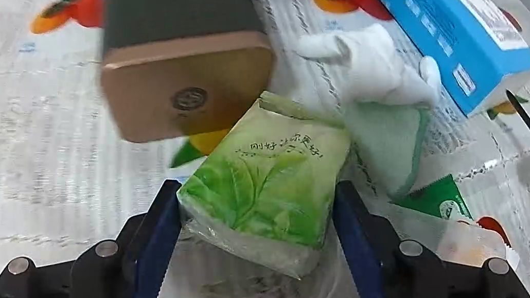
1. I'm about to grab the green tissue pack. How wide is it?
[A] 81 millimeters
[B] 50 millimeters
[B]
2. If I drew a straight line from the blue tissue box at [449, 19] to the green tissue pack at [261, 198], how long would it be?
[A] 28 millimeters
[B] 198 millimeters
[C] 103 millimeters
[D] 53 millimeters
[B]
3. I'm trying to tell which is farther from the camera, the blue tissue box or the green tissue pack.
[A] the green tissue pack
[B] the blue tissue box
[B]
